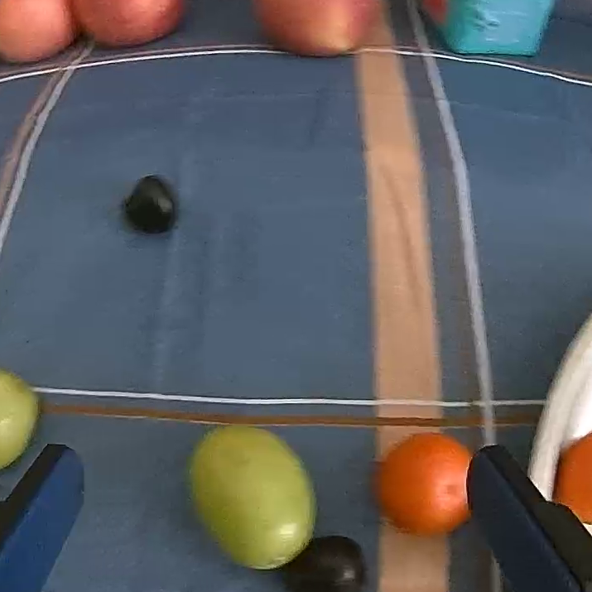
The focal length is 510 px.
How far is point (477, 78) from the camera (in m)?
0.275
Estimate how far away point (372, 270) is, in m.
0.218
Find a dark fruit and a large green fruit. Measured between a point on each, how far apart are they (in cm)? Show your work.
Dark fruit: at (326, 576), depth ≈ 15.1 cm
Large green fruit: at (253, 494), depth ≈ 15.2 cm
Gap across the image ≈ 3.8 cm
Depth gap = 15.2 − 15.1 = 0.1 cm
Straight-line distance = √(gap across the image² + depth gap²) = √(3.8² + 0.1²) = 3.8 cm
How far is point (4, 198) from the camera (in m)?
0.256
